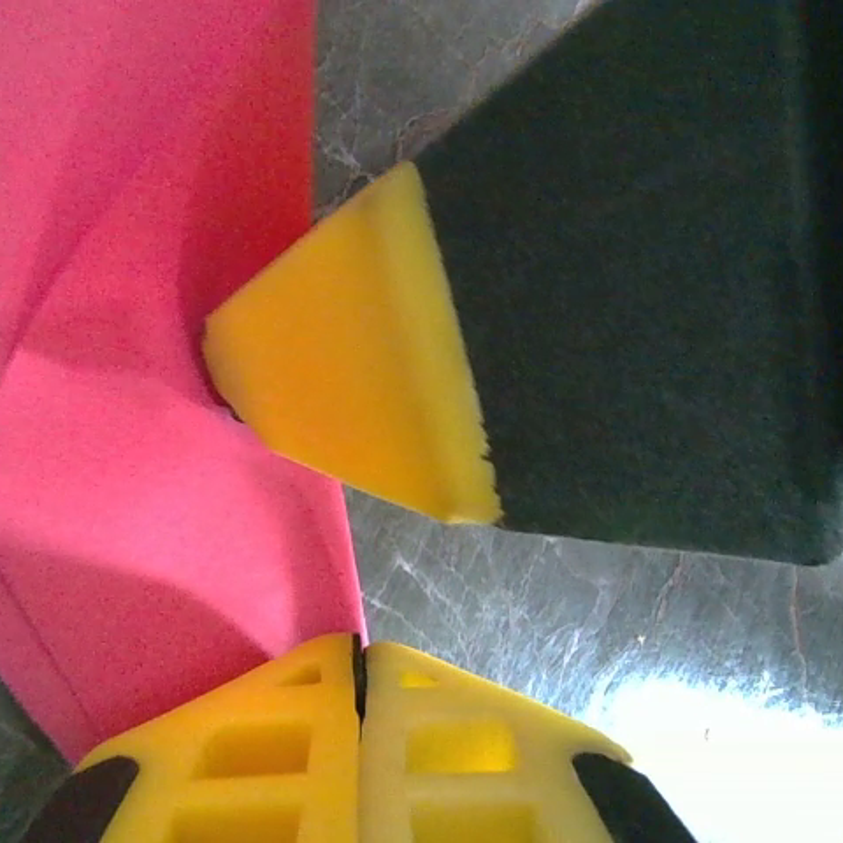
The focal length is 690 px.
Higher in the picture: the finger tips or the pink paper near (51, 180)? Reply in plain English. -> The pink paper near (51, 180) is higher in the picture.
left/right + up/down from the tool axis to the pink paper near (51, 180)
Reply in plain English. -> In the plane at right angles to the fingers, the tool must move to align with the pink paper by 1.4 inches left and 2.5 inches up.
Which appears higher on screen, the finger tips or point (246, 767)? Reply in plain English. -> In the photo, the finger tips appear higher than point (246, 767).
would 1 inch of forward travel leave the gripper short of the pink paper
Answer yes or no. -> no
